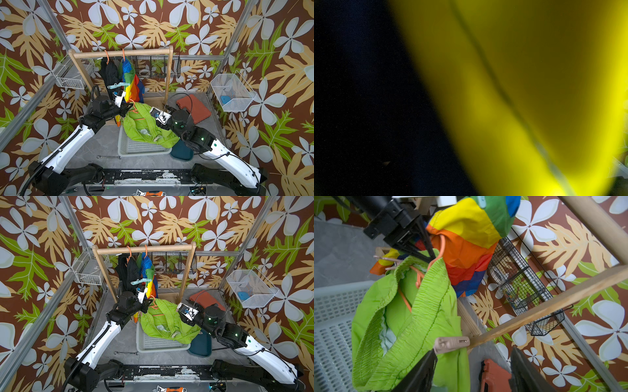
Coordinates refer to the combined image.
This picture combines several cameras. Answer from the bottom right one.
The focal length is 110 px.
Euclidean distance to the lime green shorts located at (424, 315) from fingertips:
13.4 cm
